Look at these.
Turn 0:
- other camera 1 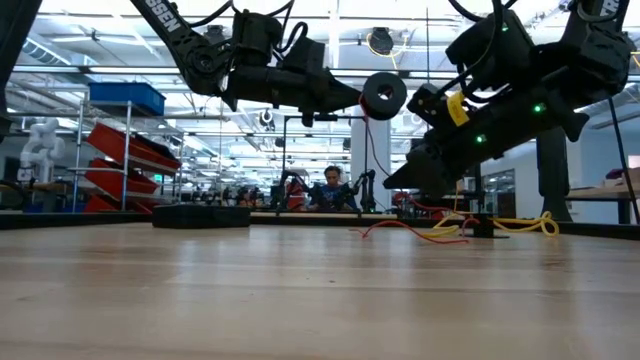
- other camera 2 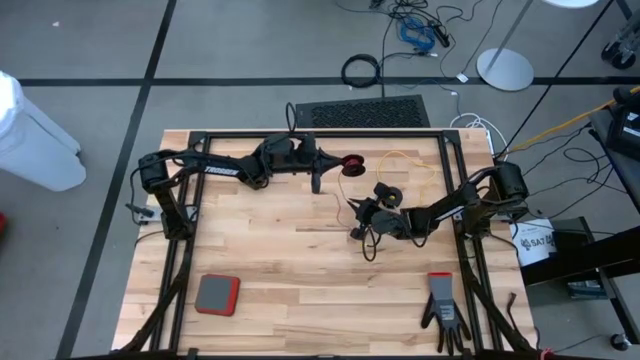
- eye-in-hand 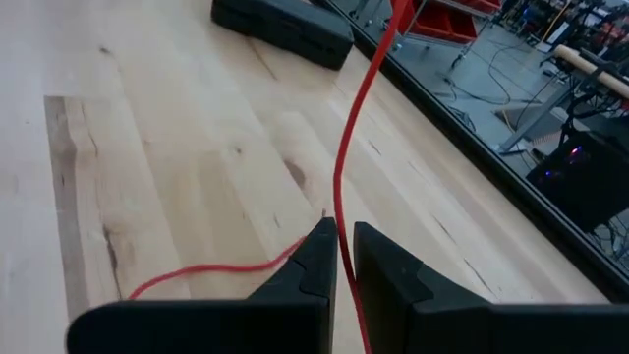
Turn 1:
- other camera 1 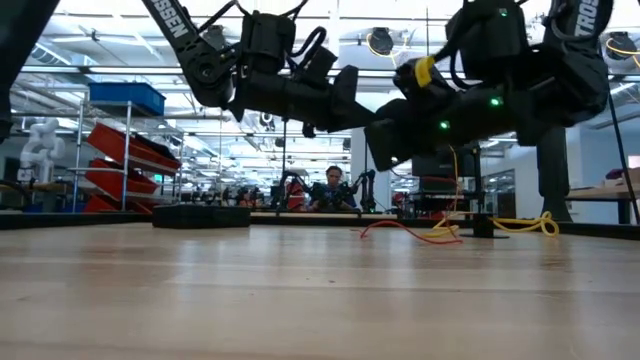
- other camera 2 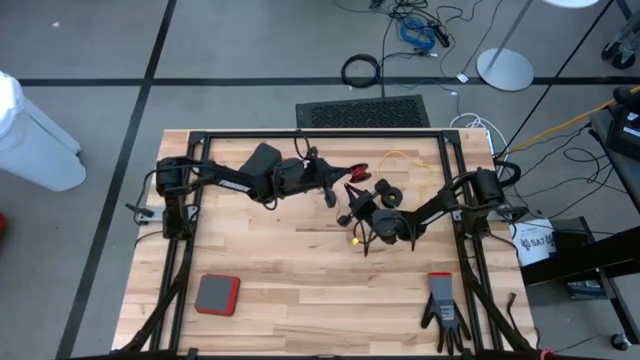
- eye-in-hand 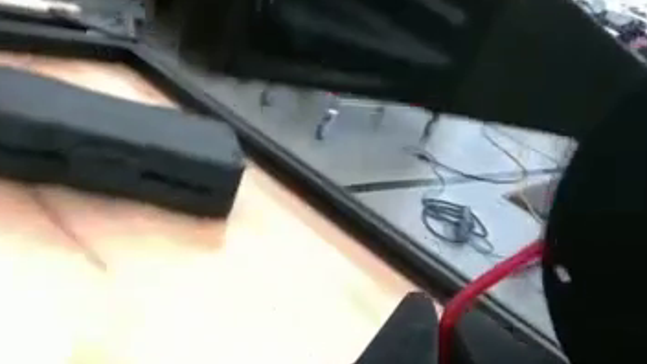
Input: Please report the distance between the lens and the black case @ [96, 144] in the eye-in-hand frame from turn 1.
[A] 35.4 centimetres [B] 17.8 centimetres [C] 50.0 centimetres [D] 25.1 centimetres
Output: A
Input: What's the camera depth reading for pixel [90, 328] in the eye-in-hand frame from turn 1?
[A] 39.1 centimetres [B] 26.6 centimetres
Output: B
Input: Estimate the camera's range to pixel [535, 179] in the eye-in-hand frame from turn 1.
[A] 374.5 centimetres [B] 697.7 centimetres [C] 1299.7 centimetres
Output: A
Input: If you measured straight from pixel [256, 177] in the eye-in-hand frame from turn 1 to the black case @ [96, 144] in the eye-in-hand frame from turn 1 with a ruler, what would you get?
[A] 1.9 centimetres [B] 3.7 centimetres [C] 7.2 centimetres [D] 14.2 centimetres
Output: D
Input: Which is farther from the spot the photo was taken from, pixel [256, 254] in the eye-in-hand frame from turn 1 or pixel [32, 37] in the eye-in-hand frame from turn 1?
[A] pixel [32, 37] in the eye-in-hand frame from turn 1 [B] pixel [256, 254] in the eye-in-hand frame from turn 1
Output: A
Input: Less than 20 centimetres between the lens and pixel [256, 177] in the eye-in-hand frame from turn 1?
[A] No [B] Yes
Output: A
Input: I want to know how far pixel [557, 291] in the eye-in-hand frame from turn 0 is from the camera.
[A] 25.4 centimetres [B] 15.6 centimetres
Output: A
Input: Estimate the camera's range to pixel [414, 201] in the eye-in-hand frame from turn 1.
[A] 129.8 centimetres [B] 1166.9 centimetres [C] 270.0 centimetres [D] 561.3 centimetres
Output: C
